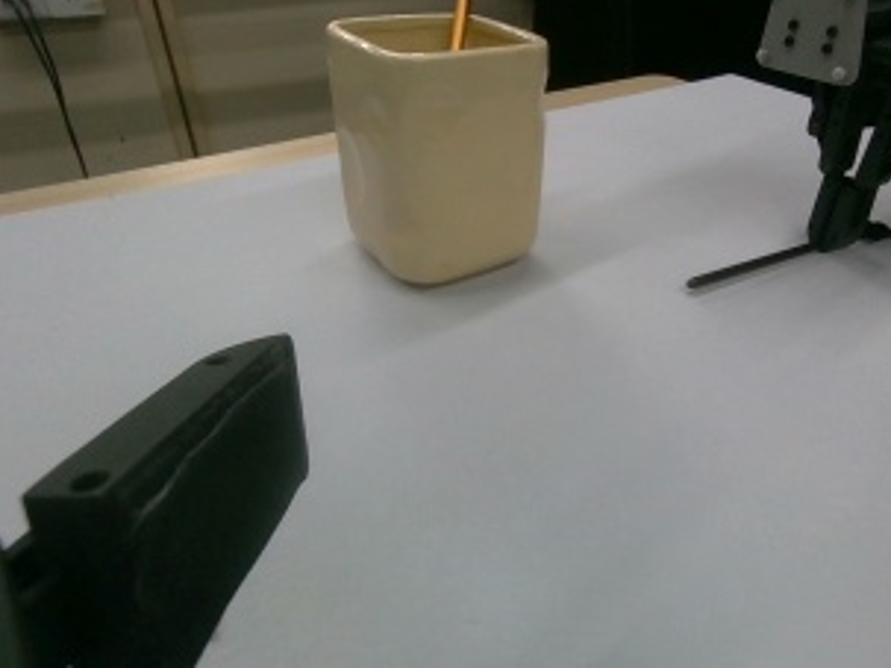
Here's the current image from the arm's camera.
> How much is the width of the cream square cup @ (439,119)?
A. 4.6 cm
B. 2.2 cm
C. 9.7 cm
C.
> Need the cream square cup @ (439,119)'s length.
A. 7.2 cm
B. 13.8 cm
B.
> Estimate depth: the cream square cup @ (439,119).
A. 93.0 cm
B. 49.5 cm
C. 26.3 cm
C.
